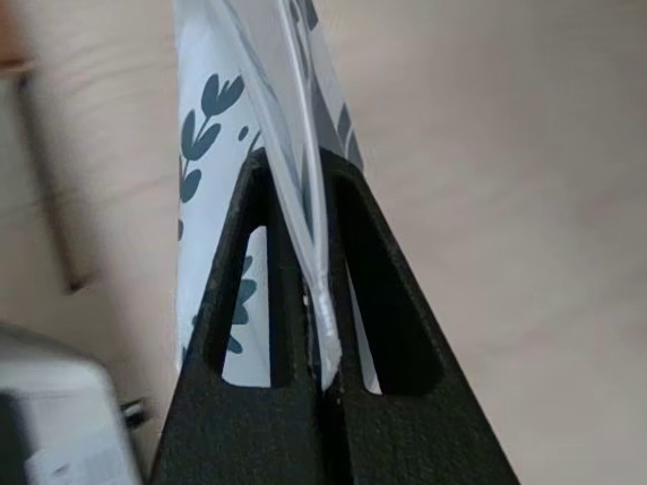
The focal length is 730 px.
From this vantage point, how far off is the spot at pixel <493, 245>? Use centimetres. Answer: 32.5
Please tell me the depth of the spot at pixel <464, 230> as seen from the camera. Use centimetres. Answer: 32.8
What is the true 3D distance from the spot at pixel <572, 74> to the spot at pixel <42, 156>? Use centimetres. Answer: 108.2
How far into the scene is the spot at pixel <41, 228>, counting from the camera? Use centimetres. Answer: 119.7
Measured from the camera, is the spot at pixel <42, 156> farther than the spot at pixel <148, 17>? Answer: Yes.
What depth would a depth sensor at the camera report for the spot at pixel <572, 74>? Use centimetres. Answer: 37.7
